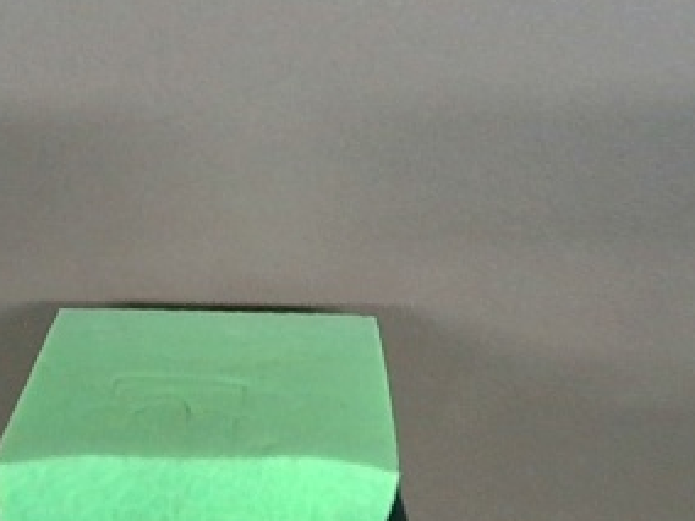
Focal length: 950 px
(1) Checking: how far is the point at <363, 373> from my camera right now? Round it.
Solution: 0.16 m
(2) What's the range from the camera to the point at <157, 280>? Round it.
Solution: 0.19 m
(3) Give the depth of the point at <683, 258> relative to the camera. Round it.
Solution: 0.20 m
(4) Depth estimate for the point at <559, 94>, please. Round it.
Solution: 0.19 m
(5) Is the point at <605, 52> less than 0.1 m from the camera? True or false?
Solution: false
